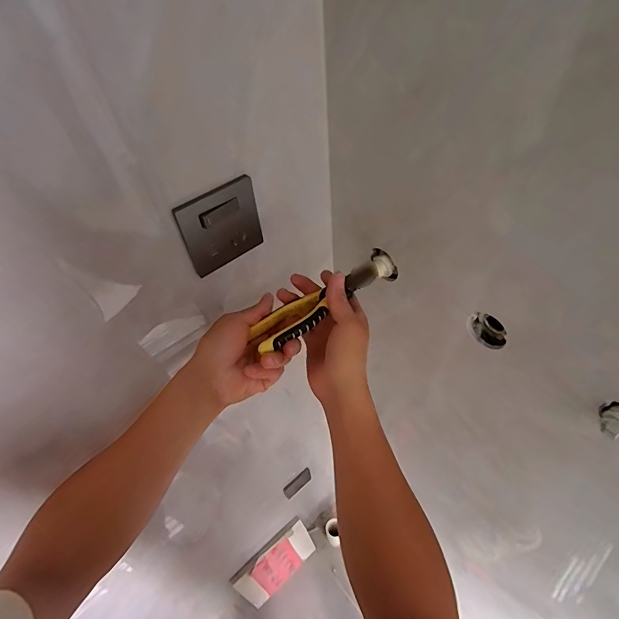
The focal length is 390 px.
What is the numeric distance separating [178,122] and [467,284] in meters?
0.314

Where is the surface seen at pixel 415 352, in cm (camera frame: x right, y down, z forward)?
(15.6, 6.2, 56.9)

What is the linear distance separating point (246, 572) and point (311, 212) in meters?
1.146

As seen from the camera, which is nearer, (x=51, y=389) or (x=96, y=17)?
(x=96, y=17)

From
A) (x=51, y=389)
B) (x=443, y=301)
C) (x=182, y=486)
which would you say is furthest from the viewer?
(x=182, y=486)

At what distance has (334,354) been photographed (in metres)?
0.420

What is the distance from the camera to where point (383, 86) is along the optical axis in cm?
34.5

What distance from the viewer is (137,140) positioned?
0.314 meters

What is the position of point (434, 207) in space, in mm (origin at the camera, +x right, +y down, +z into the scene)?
(122, -100, 379)

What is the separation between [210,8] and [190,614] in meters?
1.454

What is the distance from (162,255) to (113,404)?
0.184 meters

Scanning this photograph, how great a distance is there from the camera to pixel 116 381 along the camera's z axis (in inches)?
16.88

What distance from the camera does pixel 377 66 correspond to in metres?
0.338

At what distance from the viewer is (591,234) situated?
28.0 centimetres

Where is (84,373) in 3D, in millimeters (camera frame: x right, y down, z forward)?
(-232, 66, 401)

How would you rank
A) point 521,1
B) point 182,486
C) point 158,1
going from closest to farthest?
1. point 521,1
2. point 158,1
3. point 182,486

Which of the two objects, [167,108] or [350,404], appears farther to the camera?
[350,404]

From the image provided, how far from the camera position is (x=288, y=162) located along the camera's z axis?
0.430 meters

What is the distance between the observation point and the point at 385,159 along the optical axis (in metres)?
0.396

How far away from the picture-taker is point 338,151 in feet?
1.442

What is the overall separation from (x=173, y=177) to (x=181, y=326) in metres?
0.169

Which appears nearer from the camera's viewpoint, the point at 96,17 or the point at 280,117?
the point at 96,17
